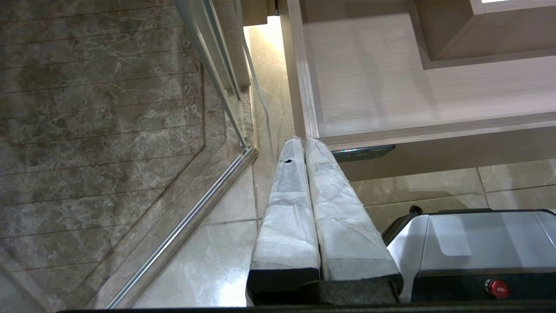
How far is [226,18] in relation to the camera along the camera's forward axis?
0.49m

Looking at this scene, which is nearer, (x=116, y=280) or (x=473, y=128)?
(x=473, y=128)

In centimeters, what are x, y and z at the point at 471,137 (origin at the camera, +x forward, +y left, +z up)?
(27.8, -19.4, 2.3)

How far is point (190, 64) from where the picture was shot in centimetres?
78.3

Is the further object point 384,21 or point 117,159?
point 117,159

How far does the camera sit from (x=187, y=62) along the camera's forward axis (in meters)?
0.79

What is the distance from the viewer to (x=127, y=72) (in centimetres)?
77.9

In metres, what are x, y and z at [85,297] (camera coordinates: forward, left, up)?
(0.626, 0.427, -0.306)

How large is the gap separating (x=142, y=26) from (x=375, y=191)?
0.80 metres

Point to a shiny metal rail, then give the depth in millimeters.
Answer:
(205, 198), 665 millimeters

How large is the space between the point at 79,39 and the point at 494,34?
1.00 m

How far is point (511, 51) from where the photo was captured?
19.82 inches

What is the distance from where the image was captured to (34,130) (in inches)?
28.68

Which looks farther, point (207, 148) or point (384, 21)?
point (207, 148)

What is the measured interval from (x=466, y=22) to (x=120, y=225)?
77.8 centimetres

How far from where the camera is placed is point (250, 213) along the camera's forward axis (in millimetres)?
687

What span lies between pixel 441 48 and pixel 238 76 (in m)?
0.42

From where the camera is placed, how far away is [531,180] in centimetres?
69.6
